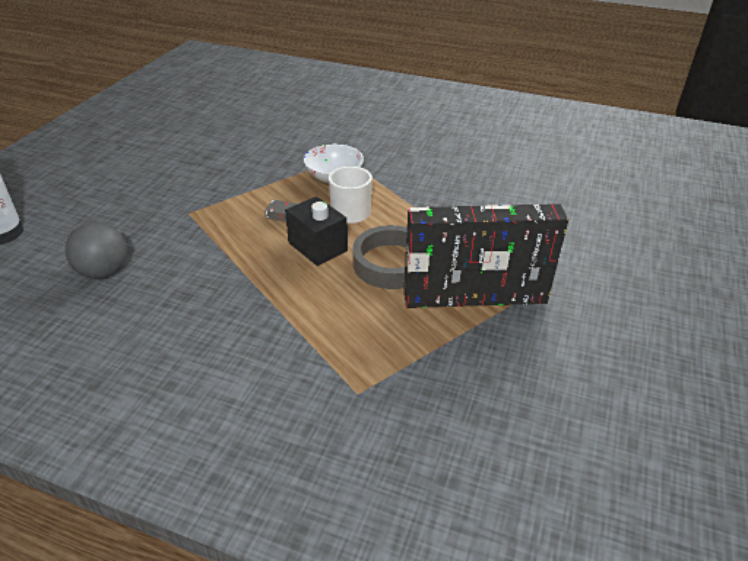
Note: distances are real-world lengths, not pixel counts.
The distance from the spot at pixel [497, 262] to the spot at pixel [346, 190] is 23 centimetres.
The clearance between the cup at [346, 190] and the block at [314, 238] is 3 centimetres.
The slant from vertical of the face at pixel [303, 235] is 0 degrees.
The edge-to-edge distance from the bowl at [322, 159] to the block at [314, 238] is 8 centimetres.
